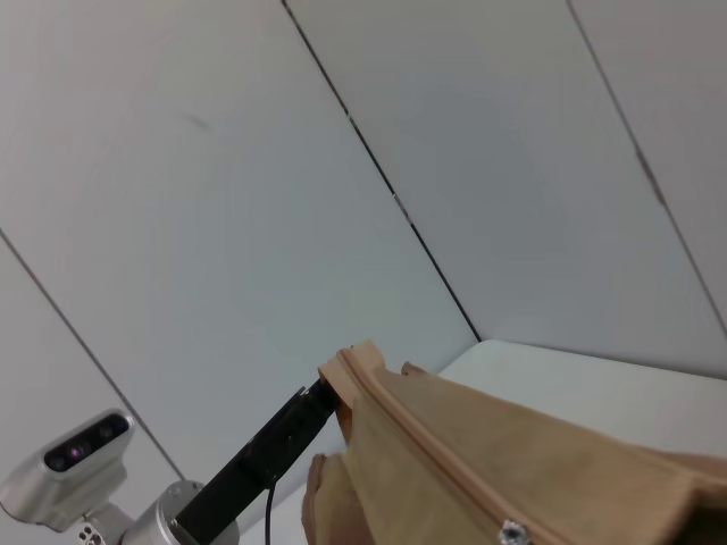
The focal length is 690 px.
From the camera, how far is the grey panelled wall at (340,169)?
about 0.862 metres
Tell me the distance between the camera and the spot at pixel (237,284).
about 0.818 metres
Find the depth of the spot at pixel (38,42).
about 0.723 metres
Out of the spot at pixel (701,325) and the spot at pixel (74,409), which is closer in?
the spot at pixel (701,325)
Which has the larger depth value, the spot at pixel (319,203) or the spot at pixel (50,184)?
the spot at pixel (319,203)
